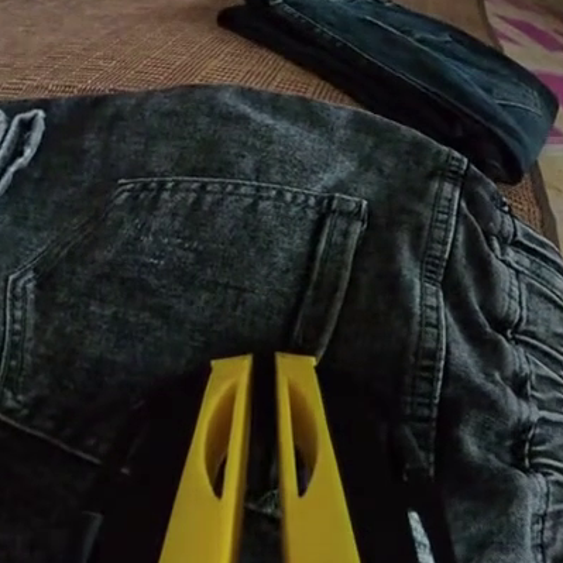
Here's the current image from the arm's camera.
Prompt: distance from camera to the surface at x=450, y=79?
Response: 35.6 centimeters

Prompt: What distance separates the surface at x=41, y=291 from the camera?
Response: 20.4 centimeters

Prompt: How distant is the surface at x=114, y=17 from the surface at x=552, y=525?
Response: 69.1 centimeters

Prompt: What's the distance from my viewpoint to the surface at x=223, y=192?
Response: 23.3 centimeters

